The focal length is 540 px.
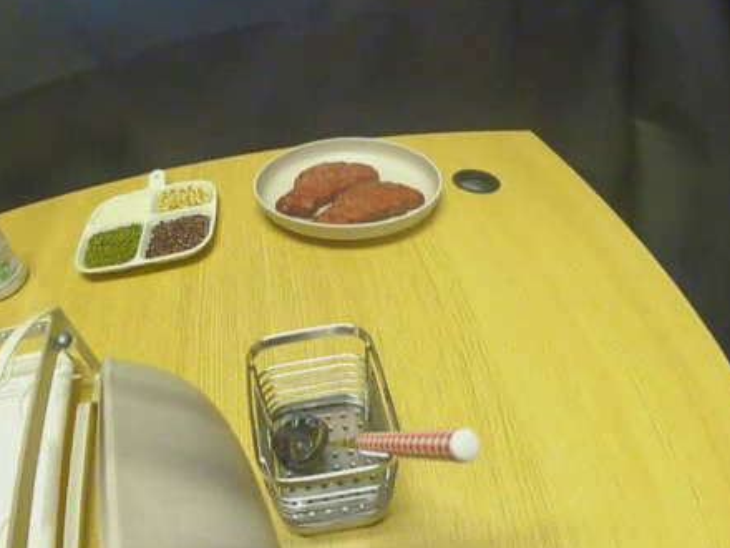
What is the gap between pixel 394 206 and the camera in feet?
1.85

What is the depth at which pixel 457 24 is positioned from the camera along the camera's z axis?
804 millimetres

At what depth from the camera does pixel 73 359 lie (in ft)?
1.26

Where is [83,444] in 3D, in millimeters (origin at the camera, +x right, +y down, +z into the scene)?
(-205, 136, 340)

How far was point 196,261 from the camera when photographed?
53.4 cm

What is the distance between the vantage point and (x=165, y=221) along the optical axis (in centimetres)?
57.4

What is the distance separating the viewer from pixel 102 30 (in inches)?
25.57

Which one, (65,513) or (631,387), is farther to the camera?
(631,387)

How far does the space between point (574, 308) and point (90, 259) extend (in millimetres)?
482

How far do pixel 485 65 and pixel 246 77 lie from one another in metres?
0.40

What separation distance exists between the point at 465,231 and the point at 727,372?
0.30 meters

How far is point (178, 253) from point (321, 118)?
442mm

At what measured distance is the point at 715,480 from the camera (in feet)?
1.03

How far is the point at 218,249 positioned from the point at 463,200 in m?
0.27

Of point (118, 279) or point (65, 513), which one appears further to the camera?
point (118, 279)

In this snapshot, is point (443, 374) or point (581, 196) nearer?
point (443, 374)

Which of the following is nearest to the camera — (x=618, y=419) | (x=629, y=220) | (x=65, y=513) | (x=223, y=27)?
(x=65, y=513)

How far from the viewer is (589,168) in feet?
3.45

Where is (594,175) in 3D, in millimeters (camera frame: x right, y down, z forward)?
(480, -263, 1058)

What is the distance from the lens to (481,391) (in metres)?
0.39

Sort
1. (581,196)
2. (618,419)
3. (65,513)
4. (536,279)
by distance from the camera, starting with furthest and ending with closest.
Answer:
(581,196)
(536,279)
(618,419)
(65,513)

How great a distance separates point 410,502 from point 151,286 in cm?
34.3

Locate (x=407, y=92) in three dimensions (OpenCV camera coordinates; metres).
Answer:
(0.081, -0.355, 0.870)
